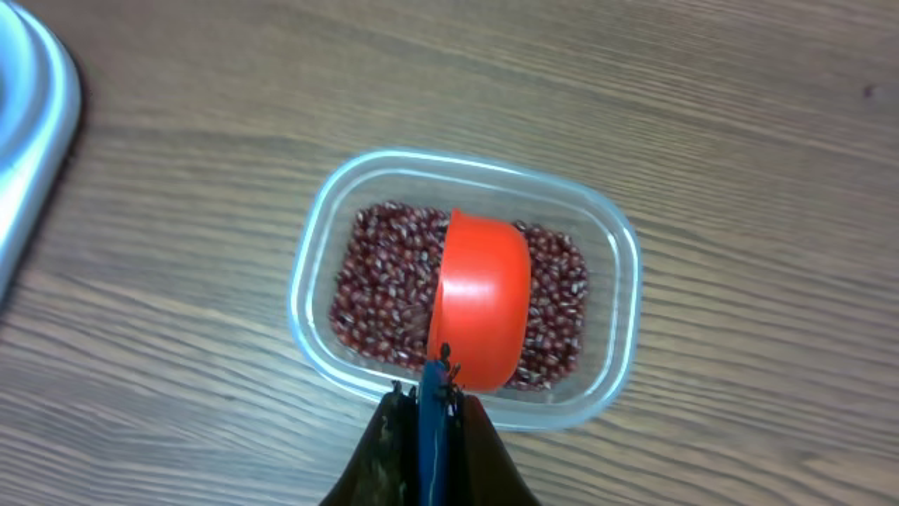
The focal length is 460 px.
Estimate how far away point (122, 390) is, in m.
0.259
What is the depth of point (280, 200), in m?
0.291
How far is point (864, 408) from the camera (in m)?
0.272
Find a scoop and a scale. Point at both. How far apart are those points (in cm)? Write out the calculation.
Scoop: at (479, 321), depth ≈ 13.7 cm
Scale: at (38, 76), depth ≈ 26.7 cm
Difference in the image plane ≈ 27.9 cm
Depth difference = 26.7 − 13.7 = 13.0 cm
Total distance = √(difference in the image plane² + depth difference²) = √(27.9² + 13.0²) = 30.8 cm
